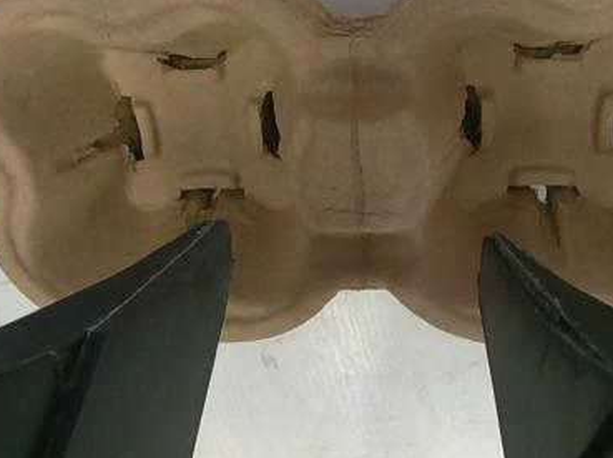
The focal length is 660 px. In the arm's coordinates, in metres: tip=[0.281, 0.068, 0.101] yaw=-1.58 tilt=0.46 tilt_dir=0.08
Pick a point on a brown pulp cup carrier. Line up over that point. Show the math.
Brown pulp cup carrier: at (598, 103)
Spot straight below the gripper: (356, 192)
Error right in the picture ≈ 0.070 m
Error up in the picture ≈ 0.011 m
Picture right, in the arm's axes = (cos(yaw), sin(yaw)) = (cos(-1.58), sin(-1.58)) = (-0.009, -1.000)
Picture up, in the arm's axes = (-sin(yaw), cos(yaw)) = (1.000, -0.009)
Move = error right × picture right + error up × picture up = 0.070 × (-0.009, -1.000) + 0.011 × (1.000, -0.009) = (0.010, -0.070) m
Goal = tip + move = (0.281, 0.068) + (0.010, -0.070) = (0.291, -0.002) m
Distance to move = √(0.010² + (-0.070)²) = 0.071 m
Already lined up (within 0.02 m)? 0.071 ≥ 0.02, so no
